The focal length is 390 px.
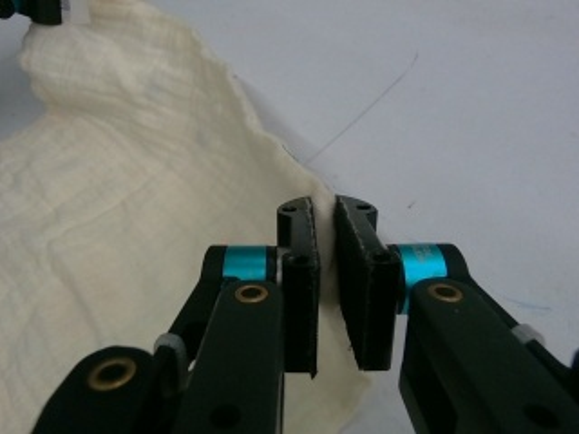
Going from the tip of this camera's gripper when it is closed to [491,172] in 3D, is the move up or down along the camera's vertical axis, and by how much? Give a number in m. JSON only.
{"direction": "up", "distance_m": 0.025}

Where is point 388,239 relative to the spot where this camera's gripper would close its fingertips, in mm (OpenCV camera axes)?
(34, 3, 50)

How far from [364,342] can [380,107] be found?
15.4cm

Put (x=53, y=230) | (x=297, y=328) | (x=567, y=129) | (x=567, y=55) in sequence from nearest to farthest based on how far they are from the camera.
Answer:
1. (x=297, y=328)
2. (x=567, y=129)
3. (x=567, y=55)
4. (x=53, y=230)

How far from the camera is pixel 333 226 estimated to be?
0.374 feet

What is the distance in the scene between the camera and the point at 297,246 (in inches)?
3.28

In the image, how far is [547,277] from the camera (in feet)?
0.458

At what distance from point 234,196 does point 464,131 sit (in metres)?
0.113

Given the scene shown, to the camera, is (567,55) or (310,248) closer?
(310,248)

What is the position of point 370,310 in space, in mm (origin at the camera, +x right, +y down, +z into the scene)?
(16, 18, 78)

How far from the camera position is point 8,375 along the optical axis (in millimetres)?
172

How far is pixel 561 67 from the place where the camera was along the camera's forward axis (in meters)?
0.190

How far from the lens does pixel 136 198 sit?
0.700 ft

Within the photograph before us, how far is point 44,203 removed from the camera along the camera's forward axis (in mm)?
231

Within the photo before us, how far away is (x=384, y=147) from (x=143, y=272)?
12.9cm

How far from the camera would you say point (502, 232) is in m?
0.153

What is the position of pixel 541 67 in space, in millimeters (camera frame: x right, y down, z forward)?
(123, -73, 193)

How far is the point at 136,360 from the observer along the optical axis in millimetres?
56

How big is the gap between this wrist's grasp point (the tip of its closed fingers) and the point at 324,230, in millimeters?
4

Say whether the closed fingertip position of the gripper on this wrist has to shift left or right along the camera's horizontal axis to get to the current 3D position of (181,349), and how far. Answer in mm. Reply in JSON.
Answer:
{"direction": "left", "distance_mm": 25}

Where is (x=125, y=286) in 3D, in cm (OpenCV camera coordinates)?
(-7.7, 3.3, 18.2)

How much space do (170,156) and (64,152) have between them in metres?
0.085

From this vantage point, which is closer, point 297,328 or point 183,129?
point 297,328

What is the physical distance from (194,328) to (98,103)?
229 mm

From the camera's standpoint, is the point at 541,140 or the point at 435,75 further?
the point at 435,75

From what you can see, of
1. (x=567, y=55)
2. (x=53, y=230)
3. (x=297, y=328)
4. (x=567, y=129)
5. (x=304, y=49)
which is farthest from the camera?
(x=304, y=49)

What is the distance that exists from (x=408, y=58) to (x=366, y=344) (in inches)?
7.45
